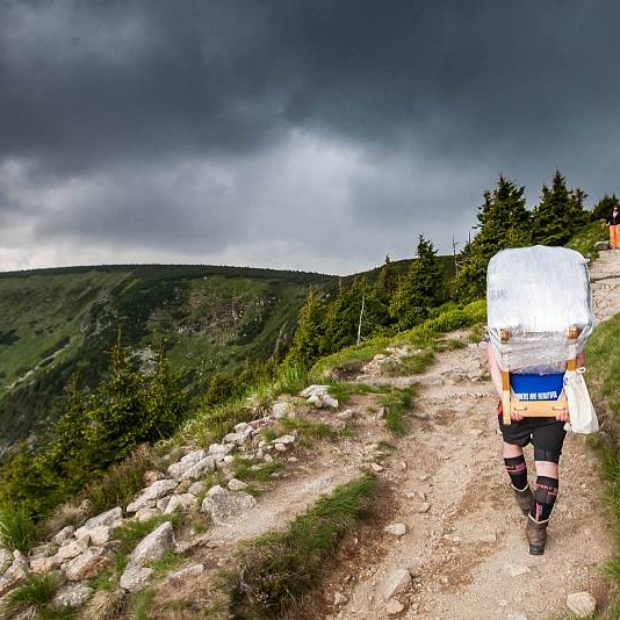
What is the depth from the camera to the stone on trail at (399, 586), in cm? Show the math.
Opposite edges: (408, 569), (383, 598)
True span across the view ≈ 38.3 cm
Span in pixels = √((408 - 383)² + (598 - 569)²) = 38 px
Focal length ≈ 430 px
Distance = focal length · true span / span in pixels = 430 · 38.3 / 38 = 433.4 cm
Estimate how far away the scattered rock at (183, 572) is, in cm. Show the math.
Opposite edges: (166, 578), (205, 567)
True span across the view ≈ 38.1 cm
Span in pixels = √((205 - 166)² + (578 - 567)²) = 41 px
Distance = focal length · true span / span in pixels = 430 · 38.1 / 41 = 399.6 cm
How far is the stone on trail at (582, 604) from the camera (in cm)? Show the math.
Opposite edges: (565, 604), (596, 604)
True span across the view ≈ 25.7 cm
Span in pixels = 596 - 565 = 31 px
Distance = focal length · true span / span in pixels = 430 · 25.7 / 31 = 356.5 cm
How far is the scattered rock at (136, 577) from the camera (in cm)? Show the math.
Opposite edges: (120, 578), (150, 578)
True span across the view ≈ 29.2 cm
Span in pixels = 150 - 120 = 30 px
Distance = focal length · true span / span in pixels = 430 · 29.2 / 30 = 418.5 cm
